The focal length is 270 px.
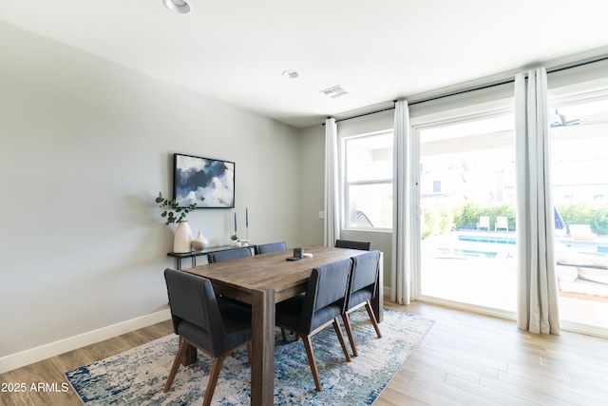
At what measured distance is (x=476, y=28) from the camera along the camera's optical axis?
2.17m

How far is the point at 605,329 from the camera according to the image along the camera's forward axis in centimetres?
261

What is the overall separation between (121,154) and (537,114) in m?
4.25

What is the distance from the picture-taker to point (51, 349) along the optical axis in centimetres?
229

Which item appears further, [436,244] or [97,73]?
[436,244]

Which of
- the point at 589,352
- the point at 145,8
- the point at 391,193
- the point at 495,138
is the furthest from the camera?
the point at 391,193

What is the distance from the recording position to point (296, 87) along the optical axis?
3273 millimetres

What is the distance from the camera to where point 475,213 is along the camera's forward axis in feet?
11.0

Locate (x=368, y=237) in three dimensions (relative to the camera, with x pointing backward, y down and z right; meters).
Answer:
(-4.12, 0.52, 0.98)

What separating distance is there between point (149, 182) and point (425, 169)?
344cm

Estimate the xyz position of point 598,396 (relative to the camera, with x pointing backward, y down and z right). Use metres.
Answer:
(-1.78, 1.28, 1.94)

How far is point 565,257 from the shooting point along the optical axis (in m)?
2.84

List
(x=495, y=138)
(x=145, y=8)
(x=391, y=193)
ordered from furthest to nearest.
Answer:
(x=391, y=193) > (x=495, y=138) > (x=145, y=8)

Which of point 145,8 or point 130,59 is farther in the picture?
point 130,59

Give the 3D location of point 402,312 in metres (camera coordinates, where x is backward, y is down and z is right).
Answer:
(-3.27, 1.33, 1.19)

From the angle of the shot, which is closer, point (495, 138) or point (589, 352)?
point (589, 352)

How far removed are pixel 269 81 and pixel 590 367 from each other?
3895 millimetres

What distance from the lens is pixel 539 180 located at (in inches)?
107

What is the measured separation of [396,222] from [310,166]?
188cm

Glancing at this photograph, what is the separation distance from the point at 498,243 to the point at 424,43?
7.99ft

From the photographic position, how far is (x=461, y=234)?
347cm

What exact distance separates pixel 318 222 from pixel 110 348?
3.15m

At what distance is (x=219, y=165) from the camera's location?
357cm
